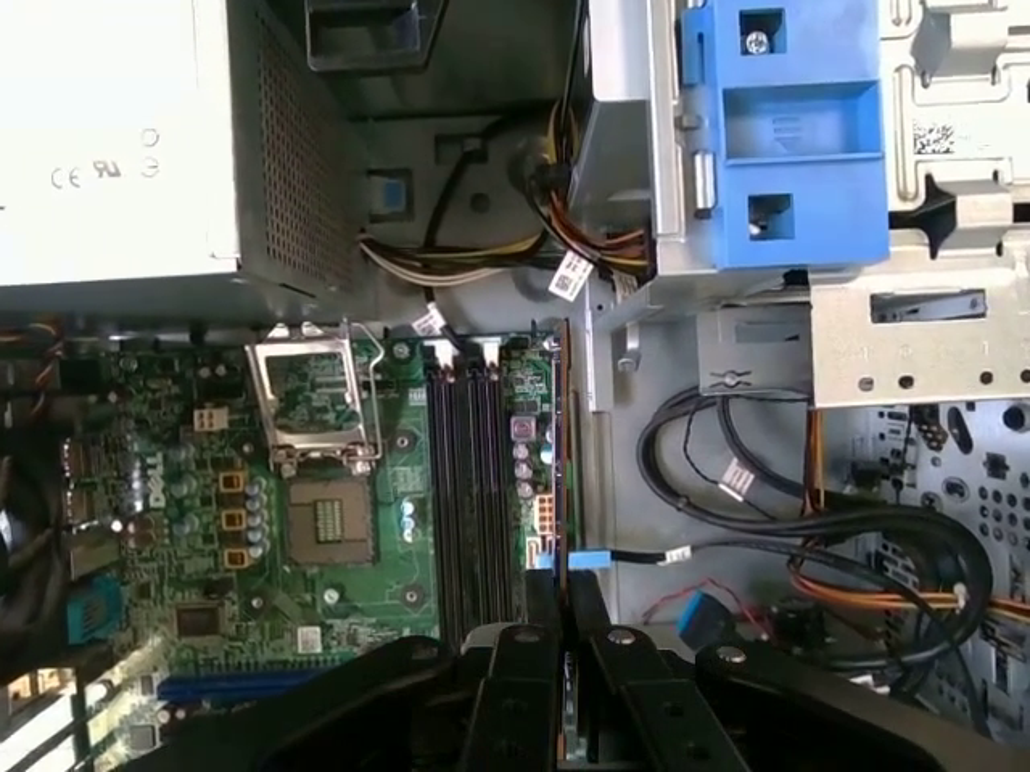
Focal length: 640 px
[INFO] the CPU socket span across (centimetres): 4.0
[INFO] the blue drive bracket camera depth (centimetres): 15.2
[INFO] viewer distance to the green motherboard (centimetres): 30.6
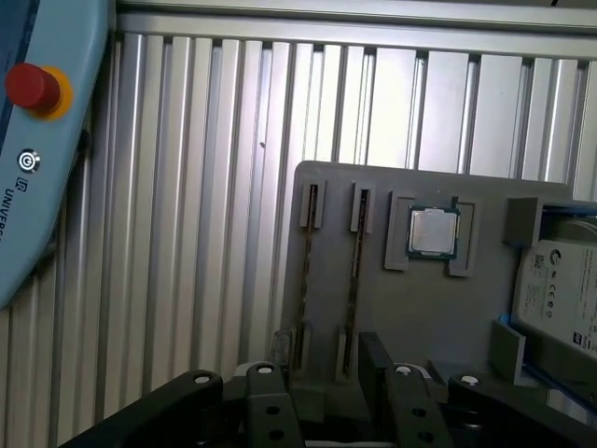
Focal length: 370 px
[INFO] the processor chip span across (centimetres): 3.5
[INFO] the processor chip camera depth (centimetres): 26.5
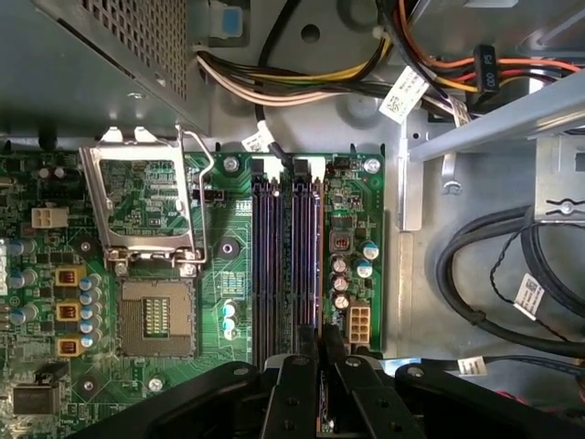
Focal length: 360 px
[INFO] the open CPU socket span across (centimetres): 4.0
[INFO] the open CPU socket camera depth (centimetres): 18.9
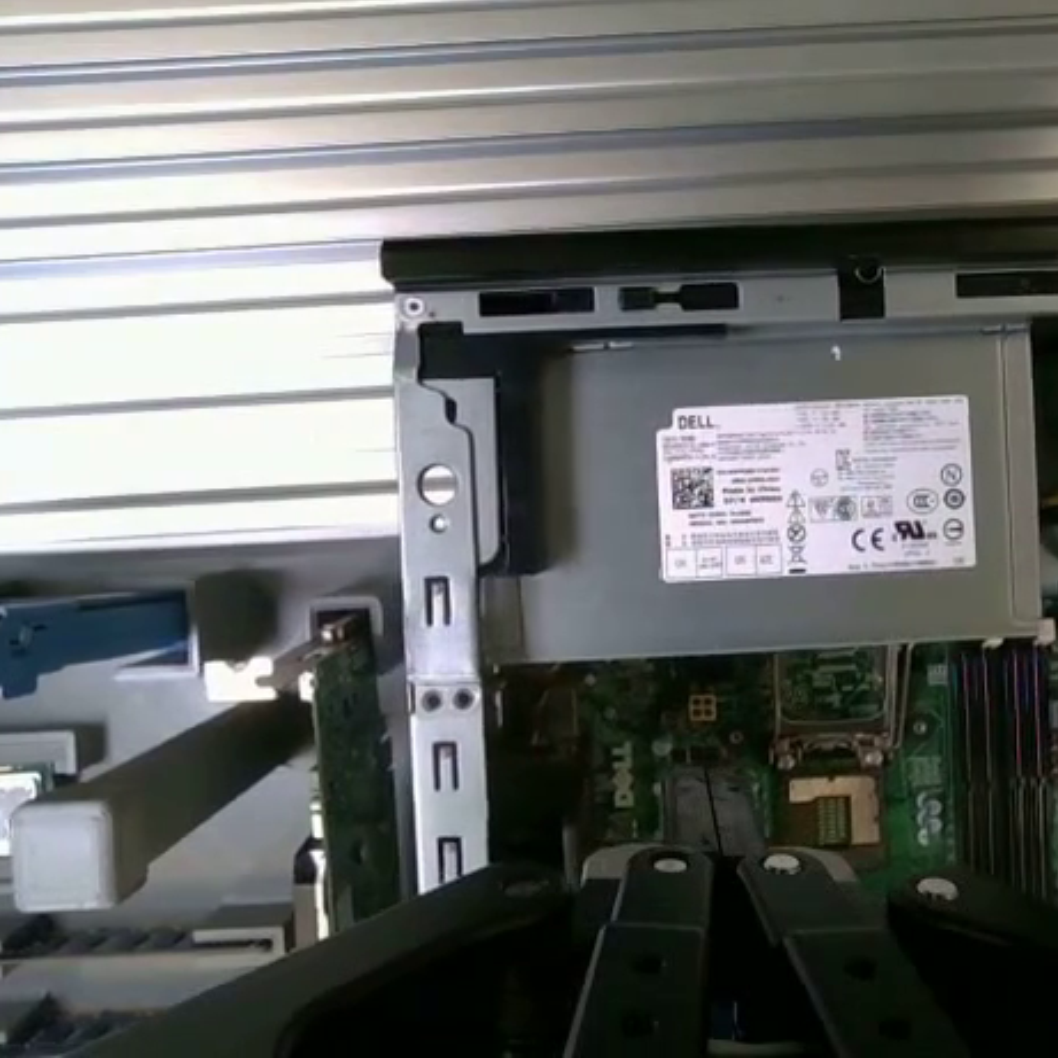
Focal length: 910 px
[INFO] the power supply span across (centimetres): 7.8
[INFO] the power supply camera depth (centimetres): 22.3
